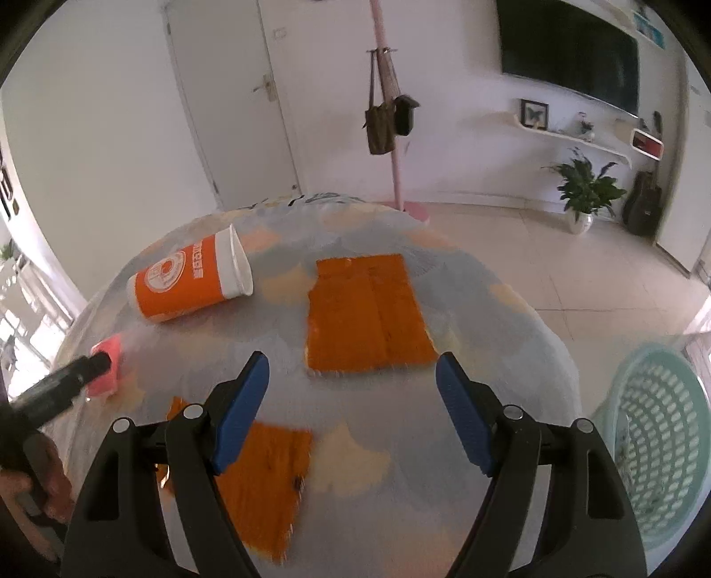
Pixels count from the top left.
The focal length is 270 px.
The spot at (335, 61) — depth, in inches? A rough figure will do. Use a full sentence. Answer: The camera sees the spot at (335, 61) at a depth of 44 in.
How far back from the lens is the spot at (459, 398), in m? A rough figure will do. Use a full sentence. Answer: Relative to the camera, the spot at (459, 398) sits at a depth of 0.09 m.
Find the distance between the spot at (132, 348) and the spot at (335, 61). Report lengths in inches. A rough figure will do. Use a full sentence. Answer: The actual distance between the spot at (132, 348) and the spot at (335, 61) is close to 64 in.
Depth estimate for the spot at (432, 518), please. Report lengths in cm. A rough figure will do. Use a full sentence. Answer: The depth of the spot at (432, 518) is 10 cm.
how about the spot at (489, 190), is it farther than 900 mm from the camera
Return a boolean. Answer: true
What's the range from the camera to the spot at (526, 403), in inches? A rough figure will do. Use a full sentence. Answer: The spot at (526, 403) has a depth from the camera of 5 in.
